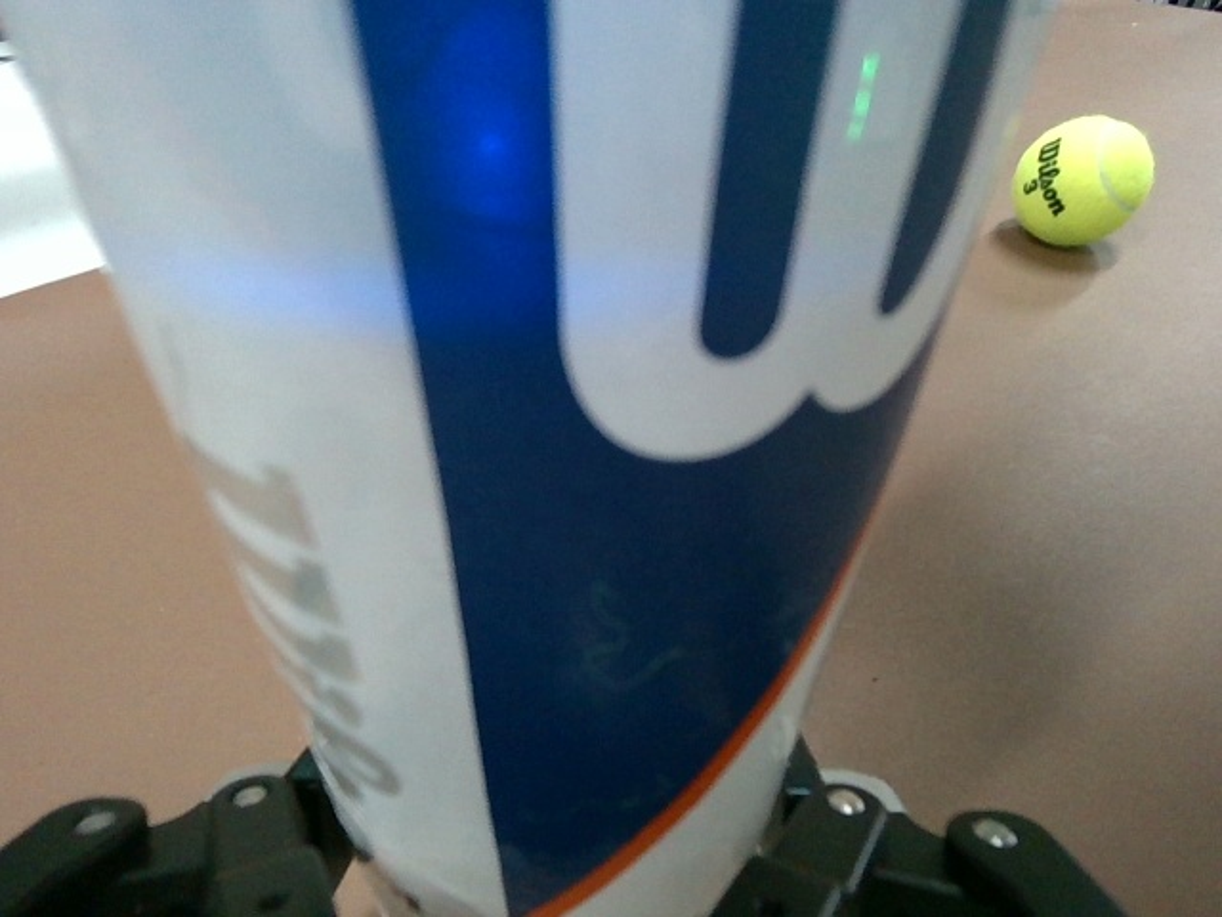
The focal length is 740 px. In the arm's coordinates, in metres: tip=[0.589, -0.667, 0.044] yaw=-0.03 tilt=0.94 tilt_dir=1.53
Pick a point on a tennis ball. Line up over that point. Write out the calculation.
Tennis ball: at (1083, 176)
Where the gripper would land: (578, 838)
Gap right in the image ≈ 0.277 m
Gap up in the image ≈ 0.335 m
Image right, in the arm's axes = (cos(yaw), sin(yaw)) = (cos(-0.03), sin(-0.03)) = (1.000, -0.030)
Image up, in the arm's axes = (-sin(yaw), cos(yaw)) = (0.030, 1.000)
Move = gap right · image right + gap up · image up = 0.277 · (1.000, -0.030) + 0.335 · (0.030, 1.000) = (0.287, 0.327) m
New position = tip + move = (0.589, -0.667) + (0.287, 0.327) = (0.876, -0.340) m
Length of the move = √(0.287² + 0.327²) = 0.435 m
Lined up before the move (within 0.02 m)? 0.435 ≥ 0.02, so no
